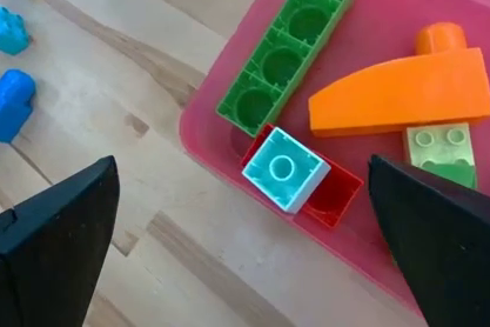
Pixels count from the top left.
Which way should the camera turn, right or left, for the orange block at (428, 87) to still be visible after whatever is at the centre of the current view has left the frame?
right
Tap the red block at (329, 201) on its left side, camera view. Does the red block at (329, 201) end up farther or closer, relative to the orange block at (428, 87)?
closer
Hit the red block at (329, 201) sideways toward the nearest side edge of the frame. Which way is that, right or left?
right
